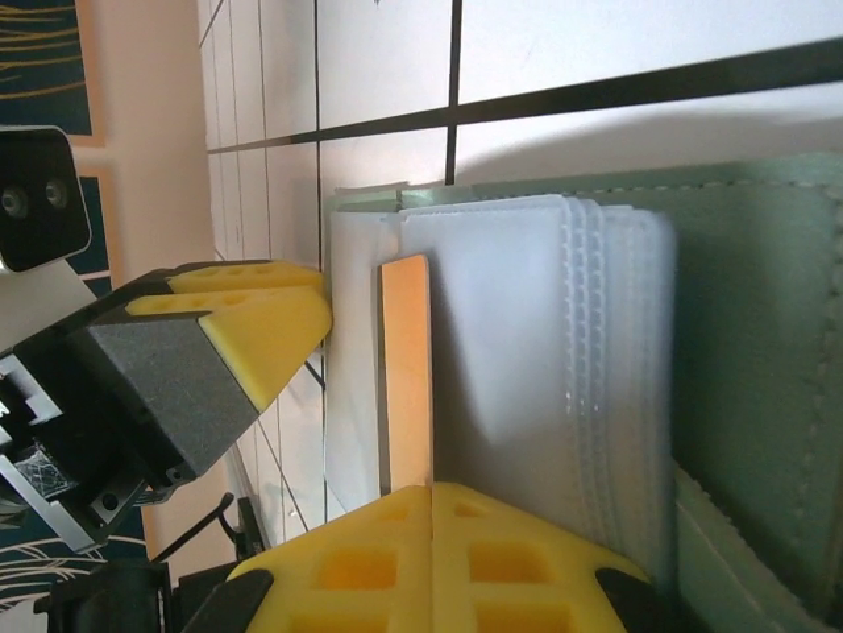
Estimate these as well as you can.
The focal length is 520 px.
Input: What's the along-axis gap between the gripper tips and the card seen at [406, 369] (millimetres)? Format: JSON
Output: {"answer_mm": 24}
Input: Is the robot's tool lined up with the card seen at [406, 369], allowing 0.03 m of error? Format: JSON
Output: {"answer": true}
